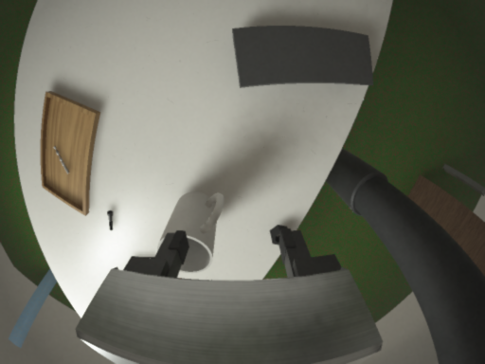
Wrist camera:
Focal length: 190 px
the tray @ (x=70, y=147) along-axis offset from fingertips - 150 millimetres.
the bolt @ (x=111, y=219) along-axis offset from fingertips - 154 millimetres.
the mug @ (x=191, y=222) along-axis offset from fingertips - 92 millimetres.
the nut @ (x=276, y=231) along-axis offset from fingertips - 163 millimetres.
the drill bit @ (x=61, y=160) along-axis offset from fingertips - 146 millimetres.
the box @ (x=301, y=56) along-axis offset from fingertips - 133 millimetres.
